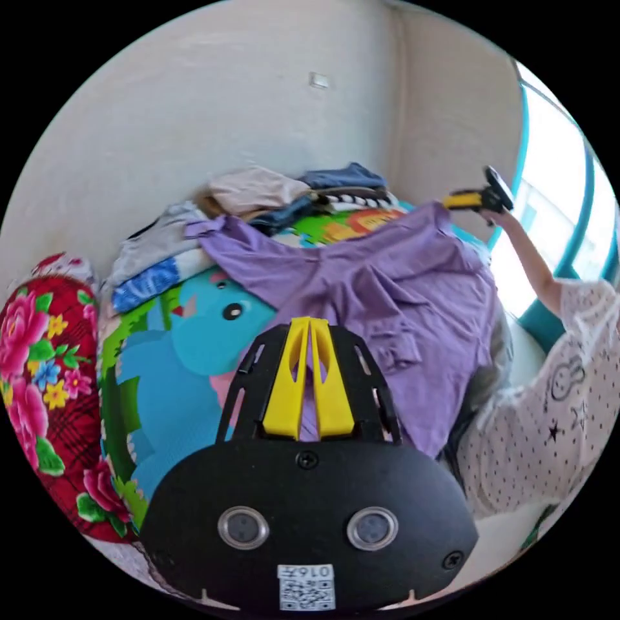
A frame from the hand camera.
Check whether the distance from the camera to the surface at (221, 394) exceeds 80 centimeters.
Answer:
no
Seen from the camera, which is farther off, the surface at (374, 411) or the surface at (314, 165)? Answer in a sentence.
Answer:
Comparing the surface at (374, 411) with the surface at (314, 165), the object at greater depth is the surface at (314, 165).
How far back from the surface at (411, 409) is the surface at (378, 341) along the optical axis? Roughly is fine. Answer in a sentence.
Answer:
With the surface at (411, 409) set to zero depth, the surface at (378, 341) sits at 7 centimeters.
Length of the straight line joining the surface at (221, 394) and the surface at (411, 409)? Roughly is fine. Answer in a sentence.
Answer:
The straight-line distance between the surface at (221, 394) and the surface at (411, 409) is 36 centimeters.
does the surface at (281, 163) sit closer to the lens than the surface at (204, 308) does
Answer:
no
